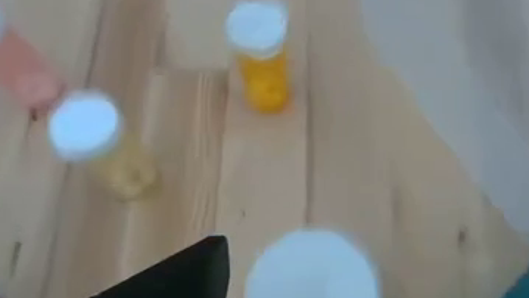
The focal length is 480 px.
Input: Is the robot's tool lined up with the white cap at <311, 283>, allowing 0.022 m of error?
Options: Yes | No
Output: No
Input: aligned with the yellow-pill bottle at <257, 24> within 0.03 m?
Options: Yes | No
Output: No
Input: Find the distance between the white cap at <311, 283> and the camera.
Options: 0.038 m | 0.078 m | 0.159 m | 0.327 m
Output: 0.159 m
